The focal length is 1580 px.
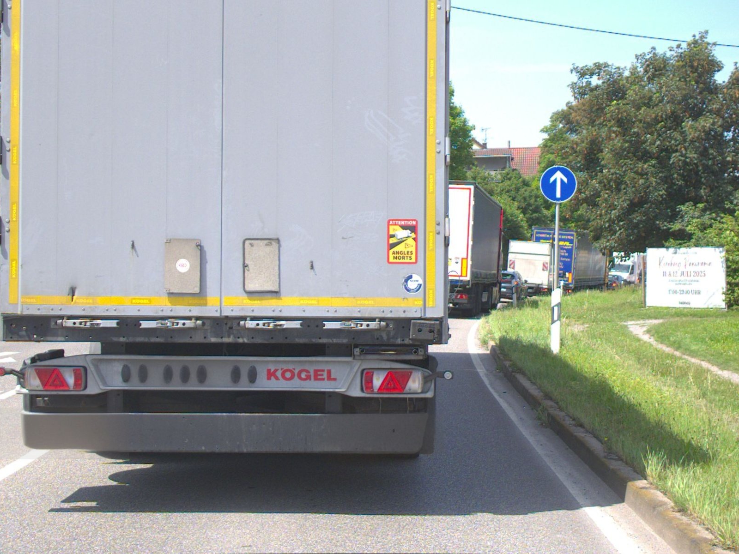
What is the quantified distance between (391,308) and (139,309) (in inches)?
55.3

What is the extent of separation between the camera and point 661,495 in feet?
30.3

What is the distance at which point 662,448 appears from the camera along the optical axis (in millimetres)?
10993

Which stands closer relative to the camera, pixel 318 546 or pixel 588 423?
pixel 318 546

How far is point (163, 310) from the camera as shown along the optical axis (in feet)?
28.9

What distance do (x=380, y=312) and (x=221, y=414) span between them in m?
1.23

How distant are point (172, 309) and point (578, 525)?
103 inches

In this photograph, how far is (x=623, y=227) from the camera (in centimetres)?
5456

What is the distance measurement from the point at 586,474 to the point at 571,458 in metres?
0.90

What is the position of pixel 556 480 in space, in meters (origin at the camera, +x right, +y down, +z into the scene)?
(1.27, 1.38, 10.81)

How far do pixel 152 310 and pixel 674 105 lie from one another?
44199 mm

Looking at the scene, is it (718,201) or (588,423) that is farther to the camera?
(718,201)

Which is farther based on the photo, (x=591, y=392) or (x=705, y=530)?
(x=591, y=392)

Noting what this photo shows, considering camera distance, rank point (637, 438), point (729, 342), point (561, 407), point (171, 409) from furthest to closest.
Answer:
point (729, 342) > point (561, 407) > point (637, 438) > point (171, 409)

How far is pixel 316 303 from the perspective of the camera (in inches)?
346

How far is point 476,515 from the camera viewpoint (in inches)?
364

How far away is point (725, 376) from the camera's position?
2364cm

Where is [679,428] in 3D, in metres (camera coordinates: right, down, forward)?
(2.33, 1.13, 11.98)

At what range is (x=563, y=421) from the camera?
46.0 feet

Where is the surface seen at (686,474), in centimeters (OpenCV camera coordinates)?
(190, 118, 954)

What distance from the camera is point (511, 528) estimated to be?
8845 mm

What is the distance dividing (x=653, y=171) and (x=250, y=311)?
43.2 m

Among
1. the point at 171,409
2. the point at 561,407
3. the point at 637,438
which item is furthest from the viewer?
the point at 561,407
